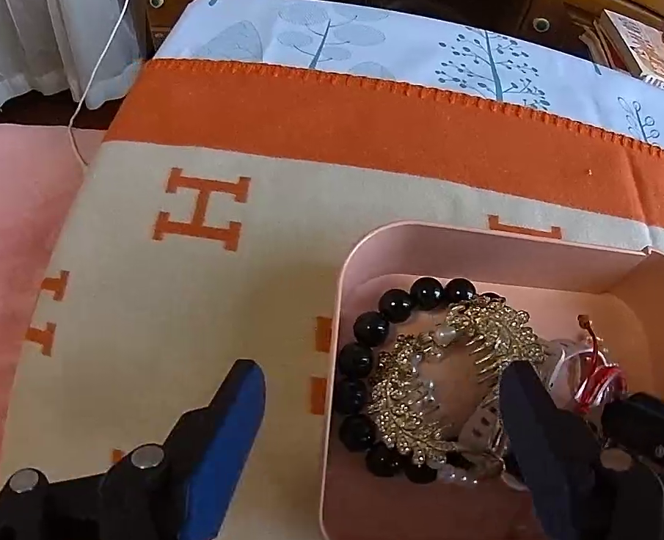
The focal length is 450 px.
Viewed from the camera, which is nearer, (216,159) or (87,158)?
(216,159)

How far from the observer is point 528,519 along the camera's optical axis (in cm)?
16.7

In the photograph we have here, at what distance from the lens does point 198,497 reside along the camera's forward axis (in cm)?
7.4

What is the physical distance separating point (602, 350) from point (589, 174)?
118 mm

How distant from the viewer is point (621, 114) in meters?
0.29

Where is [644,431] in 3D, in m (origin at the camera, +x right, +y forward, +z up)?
(0.121, 0.139, -0.066)

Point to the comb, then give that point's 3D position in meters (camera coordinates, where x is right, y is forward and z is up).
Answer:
(406, 397), at (0.029, 0.171, -0.050)

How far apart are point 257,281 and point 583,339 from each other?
166 millimetres

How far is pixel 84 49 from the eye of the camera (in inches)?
33.52

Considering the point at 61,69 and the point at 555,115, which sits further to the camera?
the point at 61,69

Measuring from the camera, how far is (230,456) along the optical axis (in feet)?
0.30

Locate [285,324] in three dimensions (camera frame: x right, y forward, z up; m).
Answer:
(-0.021, 0.203, -0.025)

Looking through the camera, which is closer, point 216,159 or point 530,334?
point 530,334

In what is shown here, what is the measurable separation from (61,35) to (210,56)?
0.85 metres

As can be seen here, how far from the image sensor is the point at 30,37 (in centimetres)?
83.3

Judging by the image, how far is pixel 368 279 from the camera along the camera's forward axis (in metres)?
0.20

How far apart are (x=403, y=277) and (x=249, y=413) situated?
0.12 meters

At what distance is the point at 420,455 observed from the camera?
16.0 centimetres
